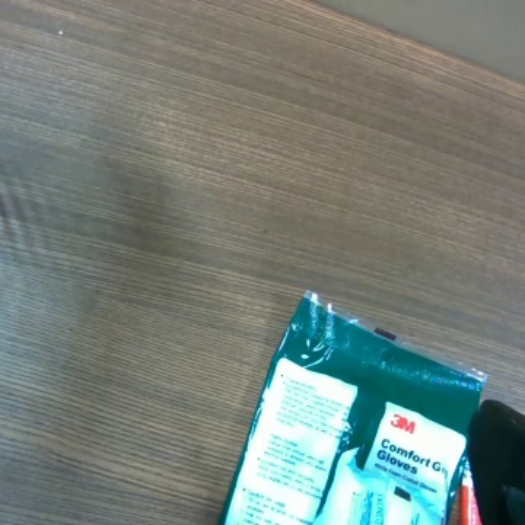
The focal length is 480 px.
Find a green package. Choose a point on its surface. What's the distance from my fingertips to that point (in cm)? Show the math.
Where the fingertips would meet: at (218, 431), depth ≈ 9.5 cm
Green package: at (353, 457), depth ≈ 28.1 cm
Forward = object depth − fingertip depth = 28.1 − 9.5 = 18.6 cm
Right of the fingertips ≈ 7.9 cm
Down from the fingertips ≈ 8.1 cm
Total distance = √(forward² + right² + down²) = √(18.6² + 7.9² + 8.1²) = 21.8 cm
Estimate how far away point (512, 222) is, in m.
0.367
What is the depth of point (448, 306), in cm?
33.7
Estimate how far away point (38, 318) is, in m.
0.287
